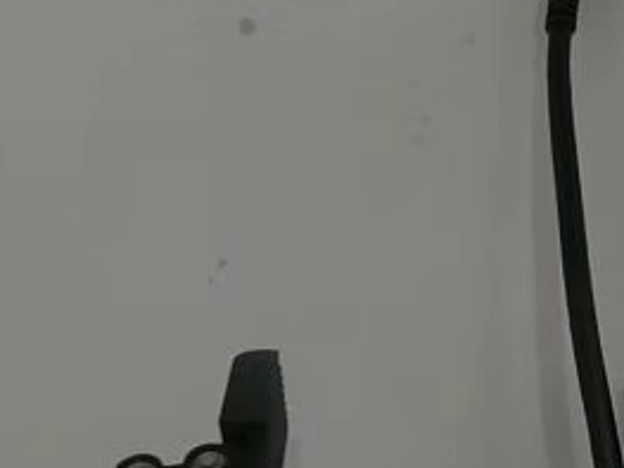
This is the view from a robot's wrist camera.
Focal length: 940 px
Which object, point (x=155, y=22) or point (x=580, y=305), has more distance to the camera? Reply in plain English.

Point (x=155, y=22).

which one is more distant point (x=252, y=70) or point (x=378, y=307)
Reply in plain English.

Point (x=252, y=70) is the farther one.

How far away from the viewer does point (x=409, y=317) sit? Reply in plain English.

That's 20.1 cm.

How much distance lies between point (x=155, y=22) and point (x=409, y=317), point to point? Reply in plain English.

My estimate is 11.1 cm.

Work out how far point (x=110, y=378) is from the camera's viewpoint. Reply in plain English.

About 23.1 cm from the camera.

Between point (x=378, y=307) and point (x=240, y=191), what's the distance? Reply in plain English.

It's about 4.8 cm.

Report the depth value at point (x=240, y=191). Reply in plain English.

That's 23.0 cm.

